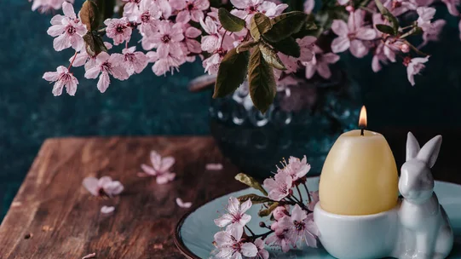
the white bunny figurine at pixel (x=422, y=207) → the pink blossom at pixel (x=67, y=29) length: 23.4 centimetres
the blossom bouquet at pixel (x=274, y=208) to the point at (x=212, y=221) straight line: 6.0 centimetres
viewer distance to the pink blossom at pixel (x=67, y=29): 62.8 centimetres
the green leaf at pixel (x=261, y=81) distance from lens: 62.2 centimetres
